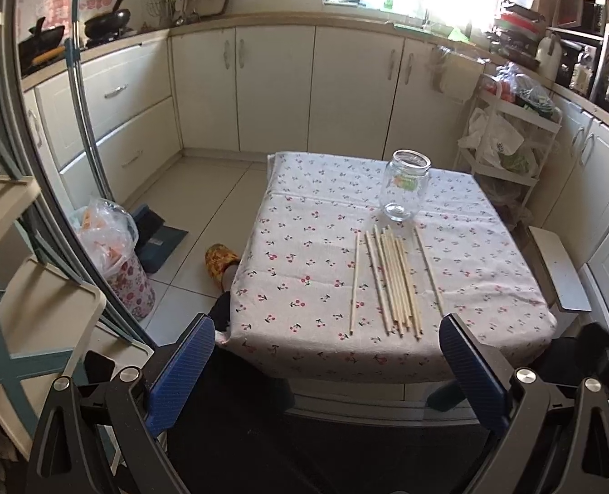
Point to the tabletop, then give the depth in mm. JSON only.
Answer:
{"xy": [300, 260], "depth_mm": 426}

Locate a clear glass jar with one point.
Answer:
(406, 190)

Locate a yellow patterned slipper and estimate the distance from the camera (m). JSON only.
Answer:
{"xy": [221, 260], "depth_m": 0.887}

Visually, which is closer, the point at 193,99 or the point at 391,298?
the point at 391,298

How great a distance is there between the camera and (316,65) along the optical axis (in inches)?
40.55

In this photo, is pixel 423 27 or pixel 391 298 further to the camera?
pixel 423 27

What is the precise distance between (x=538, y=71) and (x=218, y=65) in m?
1.559

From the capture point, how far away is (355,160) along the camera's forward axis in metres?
0.669

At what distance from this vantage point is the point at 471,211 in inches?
21.31

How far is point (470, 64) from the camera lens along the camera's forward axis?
74.3cm

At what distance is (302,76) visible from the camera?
3.538 ft

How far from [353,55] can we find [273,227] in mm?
945

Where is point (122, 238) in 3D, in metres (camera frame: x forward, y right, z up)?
(0.624, -0.482, 0.017)

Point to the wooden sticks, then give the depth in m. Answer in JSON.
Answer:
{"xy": [392, 280], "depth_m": 0.400}

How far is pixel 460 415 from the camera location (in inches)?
23.38

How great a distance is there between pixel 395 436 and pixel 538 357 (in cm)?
42.9

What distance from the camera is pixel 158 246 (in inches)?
37.47

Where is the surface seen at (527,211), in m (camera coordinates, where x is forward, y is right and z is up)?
(0.993, 1.034, 0.158)

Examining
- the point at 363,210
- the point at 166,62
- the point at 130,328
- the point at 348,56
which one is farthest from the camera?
the point at 166,62

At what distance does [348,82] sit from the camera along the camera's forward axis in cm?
105.5

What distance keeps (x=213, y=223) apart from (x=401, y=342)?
0.982m
